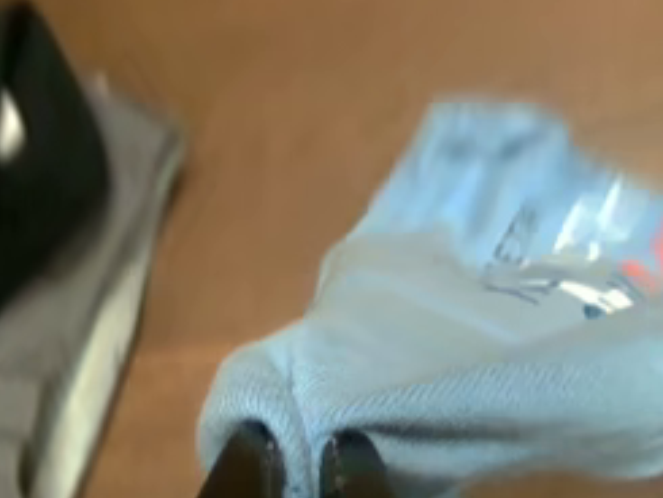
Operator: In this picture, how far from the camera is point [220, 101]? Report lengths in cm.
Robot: It's 55.7 cm away.
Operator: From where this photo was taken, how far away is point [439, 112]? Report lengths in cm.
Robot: Close to 52.8 cm.
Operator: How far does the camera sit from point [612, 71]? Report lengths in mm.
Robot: Roughly 518 mm from the viewpoint.
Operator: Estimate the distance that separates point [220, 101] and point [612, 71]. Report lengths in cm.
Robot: Roughly 24.1 cm in a straight line.
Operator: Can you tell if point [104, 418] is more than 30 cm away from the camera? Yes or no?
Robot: yes
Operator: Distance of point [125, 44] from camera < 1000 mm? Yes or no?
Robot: yes
